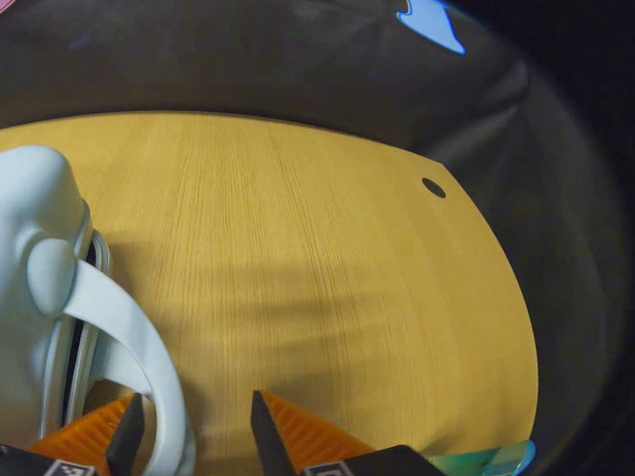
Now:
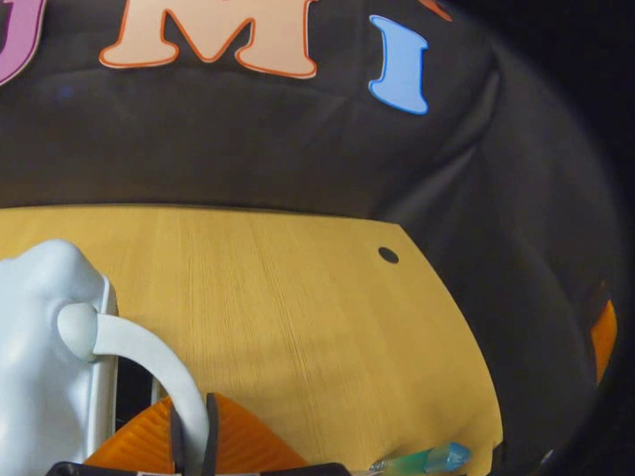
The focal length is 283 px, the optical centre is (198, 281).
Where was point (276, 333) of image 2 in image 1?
[300, 259]
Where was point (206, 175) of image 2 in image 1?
[216, 81]
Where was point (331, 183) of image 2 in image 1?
[363, 104]
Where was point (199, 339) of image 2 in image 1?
[196, 260]
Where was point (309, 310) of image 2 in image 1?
[341, 235]
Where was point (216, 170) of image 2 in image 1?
[229, 77]
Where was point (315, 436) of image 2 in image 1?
[343, 403]
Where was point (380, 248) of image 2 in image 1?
[424, 179]
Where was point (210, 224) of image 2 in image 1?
[221, 134]
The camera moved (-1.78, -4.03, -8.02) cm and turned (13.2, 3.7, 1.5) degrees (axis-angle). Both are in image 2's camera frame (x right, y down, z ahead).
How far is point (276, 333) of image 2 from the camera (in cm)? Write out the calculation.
In image 1: (300, 259)
Lens distortion: too large to triangulate
Depth ~ 33.4 cm
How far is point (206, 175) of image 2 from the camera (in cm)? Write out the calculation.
In image 1: (216, 81)
Lens distortion: too large to triangulate
Depth ~ 47.5 cm
